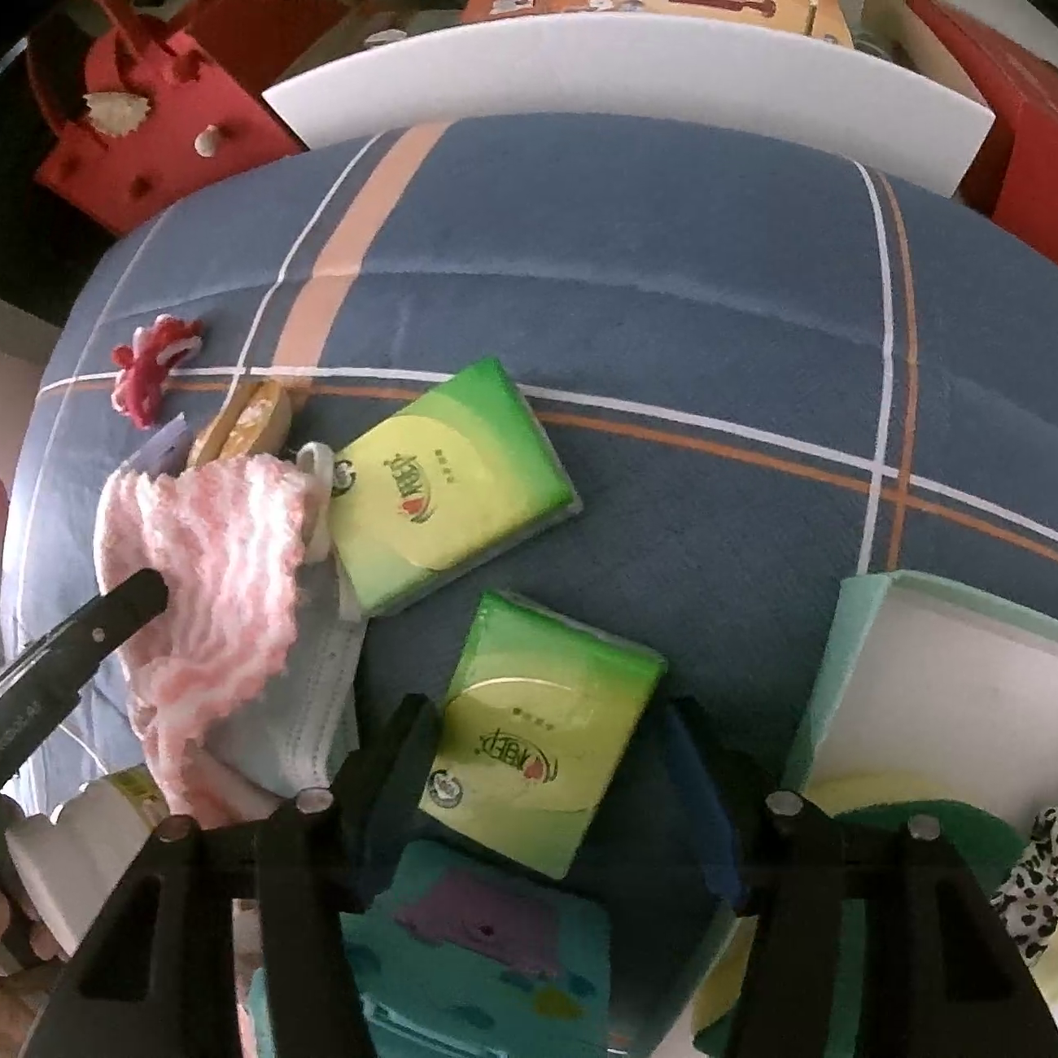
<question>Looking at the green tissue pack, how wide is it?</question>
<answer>Approximately 46 millimeters</answer>
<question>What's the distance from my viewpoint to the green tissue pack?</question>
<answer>Approximately 115 millimeters</answer>
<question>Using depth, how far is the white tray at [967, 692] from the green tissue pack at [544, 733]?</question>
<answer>Approximately 127 millimeters</answer>
